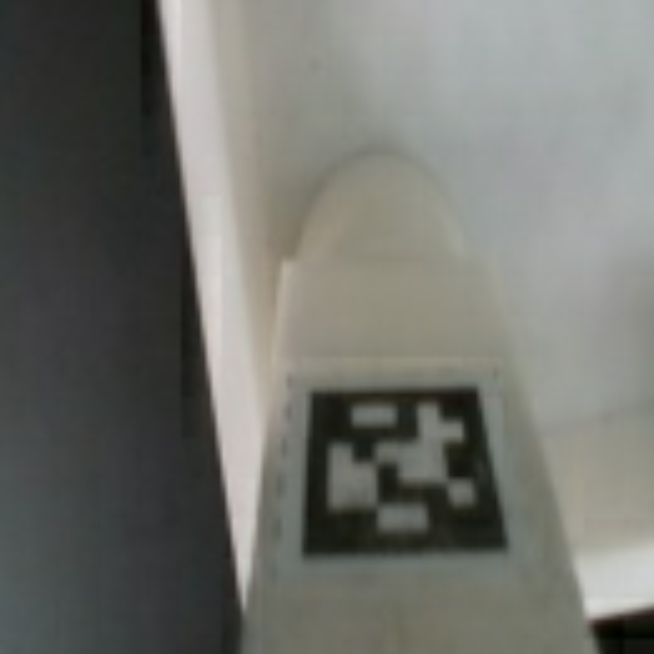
Question: Find out if point [77, 118] is farther than 10 centimetres from the camera
Answer: Yes

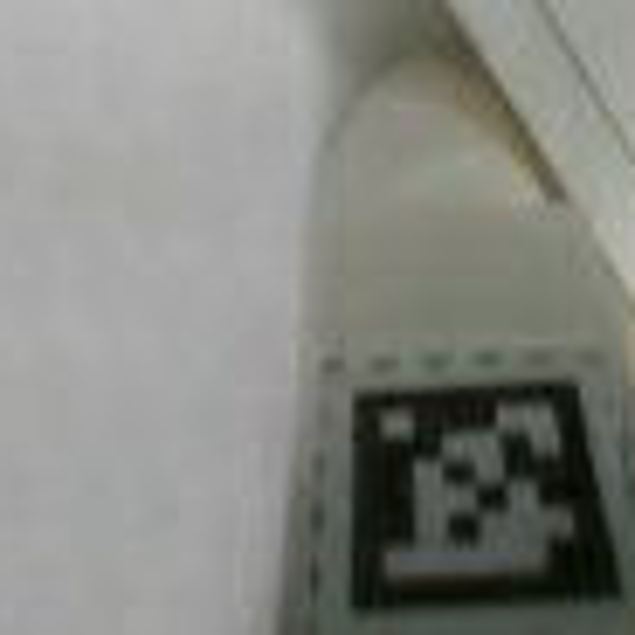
Question: Find out if point [403, 162] is farther than 7 centimetres from the camera
Answer: Yes

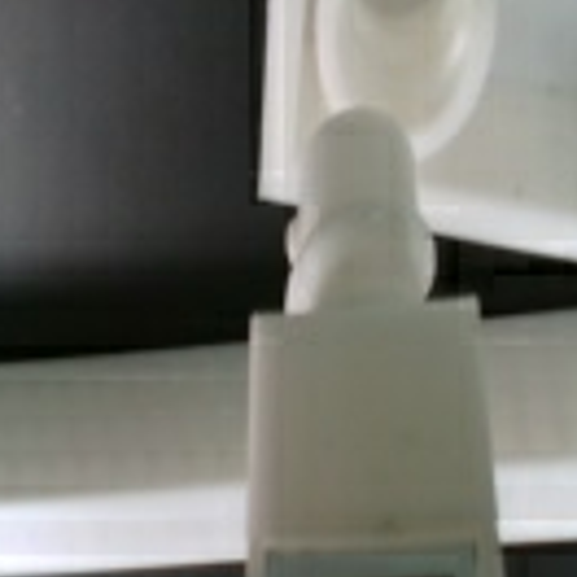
Question: Find out if point [483, 264] is farther than 30 centimetres from the camera
Answer: No

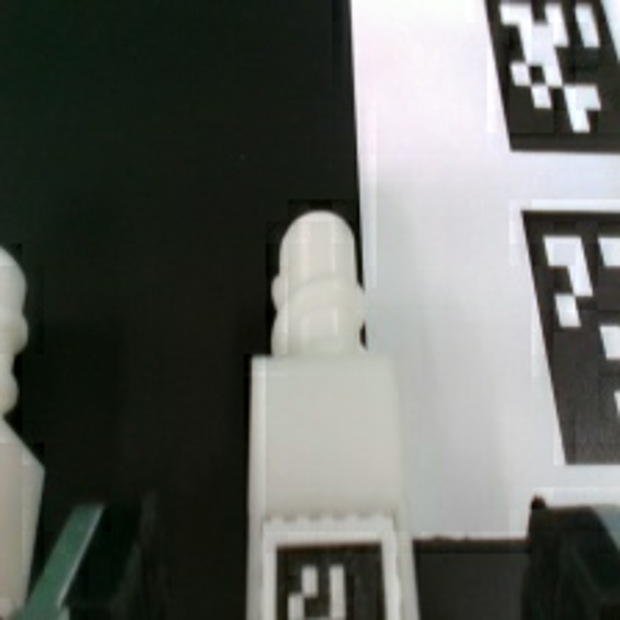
Question: Find out if point [78, 117] is farther than 20 centimetres from the camera
Answer: No

